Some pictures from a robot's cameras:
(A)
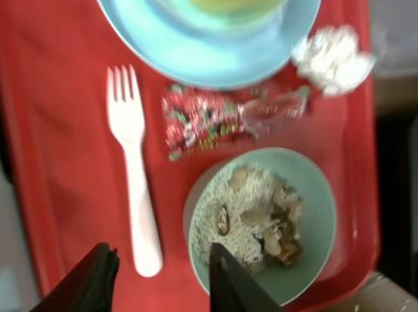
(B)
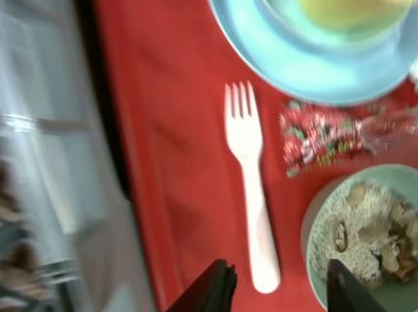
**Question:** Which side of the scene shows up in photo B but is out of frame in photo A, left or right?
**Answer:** Left

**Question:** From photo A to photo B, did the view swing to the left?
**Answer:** Yes

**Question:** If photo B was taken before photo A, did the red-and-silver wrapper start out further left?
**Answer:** No

